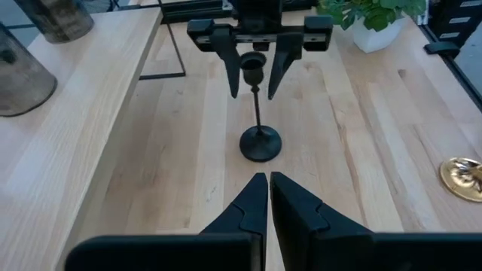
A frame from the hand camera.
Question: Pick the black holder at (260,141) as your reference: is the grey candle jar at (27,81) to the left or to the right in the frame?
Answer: Left

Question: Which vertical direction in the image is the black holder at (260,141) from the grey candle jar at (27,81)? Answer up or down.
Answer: Down

